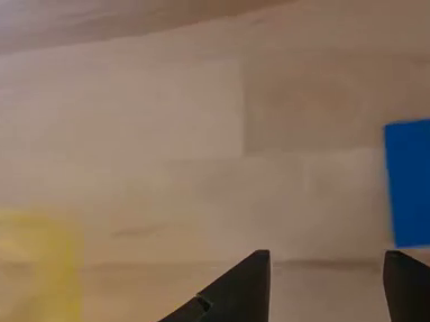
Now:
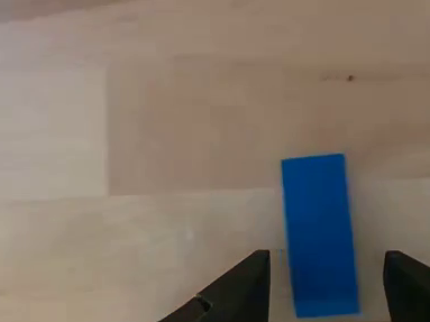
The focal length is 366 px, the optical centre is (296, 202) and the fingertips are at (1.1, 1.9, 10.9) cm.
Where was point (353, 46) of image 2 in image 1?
out of view
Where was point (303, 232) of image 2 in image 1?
[401, 182]
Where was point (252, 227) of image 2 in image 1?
[359, 178]
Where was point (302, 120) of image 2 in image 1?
[400, 95]
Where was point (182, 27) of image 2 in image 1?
[302, 26]
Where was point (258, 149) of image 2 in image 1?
[363, 118]
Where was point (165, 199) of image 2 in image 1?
[288, 158]
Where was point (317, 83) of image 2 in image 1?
[411, 67]
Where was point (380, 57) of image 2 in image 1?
out of view
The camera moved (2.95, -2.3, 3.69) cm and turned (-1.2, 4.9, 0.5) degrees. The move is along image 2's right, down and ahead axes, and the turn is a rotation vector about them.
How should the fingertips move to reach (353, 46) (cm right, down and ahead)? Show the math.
In image 1: out of view, so can't triangulate
Depth ≈ 12.9 cm
Right of the camera = (x − centre x) × depth ÷ focal length = (353 − 296) × 12.9 ÷ 366 = 2.0 cm
Down from the camera = (y − centre y) × depth ÷ focal length = (46 − 202) × 12.9 ÷ 366 = -5.5 cm
Offset = (right, down, depth) − fingertips = (2.0, -5.5, 12.9) − (1.1, 1.9, 10.9) = (0.9, -7.4, 2.0) cm
Between the fingers? no
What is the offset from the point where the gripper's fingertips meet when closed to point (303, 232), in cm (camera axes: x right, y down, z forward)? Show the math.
In image 1: (401, 182)
Lens distortion: small
Corrected for the turn = (401, 182) rotated by (1.2, -4.9, -0.5) degrees = (368, 174)
Shift in x = 368 − 303 = 65 px
Pixels from centre = 368 − 296 = 72 px
Depth = (focal length × move right − pixels from centre × move ahead) ÷ shift = (366 × 2.95 − 72 × 3.69) ÷ 65 = (1079.7 − 265.68) ÷ 65 = 814.02 ÷ 65 = 12.5 cm
Right of the camera = (x − centre x) × depth ÷ focal length = (303 − 296) × 12.5 ÷ 366 = 0.2 cm
Down from the camera = (y − centre y) × depth ÷ focal length = (232 − 202) × 12.5 ÷ 366 = 1.0 cm
Offset = (right, down, depth) − fingertips = (0.2, 1.0, 12.5) − (1.1, 1.9, 10.9) = (-0.9, -0.9, 1.6) cm
Between the fingers? no
